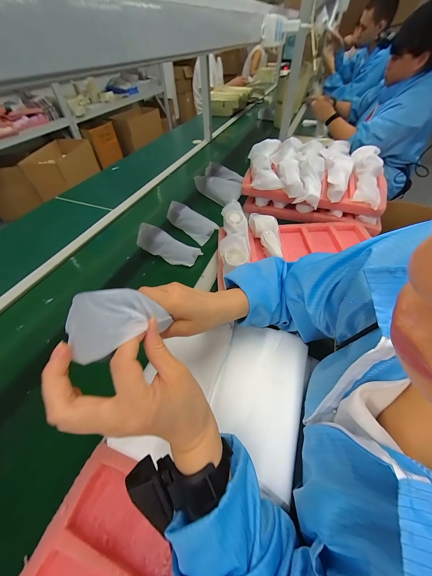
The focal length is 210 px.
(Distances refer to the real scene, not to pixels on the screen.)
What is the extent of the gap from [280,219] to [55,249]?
823 mm

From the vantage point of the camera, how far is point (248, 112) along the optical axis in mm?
1622

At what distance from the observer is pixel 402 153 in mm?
1009

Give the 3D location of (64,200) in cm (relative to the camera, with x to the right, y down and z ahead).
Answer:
(-57.0, -32.8, 79.4)

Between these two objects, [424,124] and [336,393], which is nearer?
[336,393]

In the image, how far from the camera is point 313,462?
24.9 cm

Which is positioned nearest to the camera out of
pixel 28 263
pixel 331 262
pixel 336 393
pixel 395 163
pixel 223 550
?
pixel 223 550

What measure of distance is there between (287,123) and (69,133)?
1.778 meters

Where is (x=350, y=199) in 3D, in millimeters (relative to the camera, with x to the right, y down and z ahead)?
(397, -260, 623)

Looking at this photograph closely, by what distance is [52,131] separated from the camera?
1623 millimetres

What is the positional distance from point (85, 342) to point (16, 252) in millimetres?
812

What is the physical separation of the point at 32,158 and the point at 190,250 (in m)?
2.010

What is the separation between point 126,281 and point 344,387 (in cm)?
51.0

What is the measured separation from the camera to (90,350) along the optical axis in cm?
16.6

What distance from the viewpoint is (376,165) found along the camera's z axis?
613 mm

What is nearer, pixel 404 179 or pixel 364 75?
pixel 404 179

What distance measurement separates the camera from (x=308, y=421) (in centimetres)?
27.5

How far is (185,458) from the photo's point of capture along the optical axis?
0.195 m

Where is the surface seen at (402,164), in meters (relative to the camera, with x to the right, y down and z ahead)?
(0.927, -0.612, 1.048)

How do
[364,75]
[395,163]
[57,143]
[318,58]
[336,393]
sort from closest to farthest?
[336,393], [395,163], [364,75], [318,58], [57,143]

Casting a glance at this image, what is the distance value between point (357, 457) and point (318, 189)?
62.5cm

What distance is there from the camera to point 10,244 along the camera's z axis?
70.2 centimetres
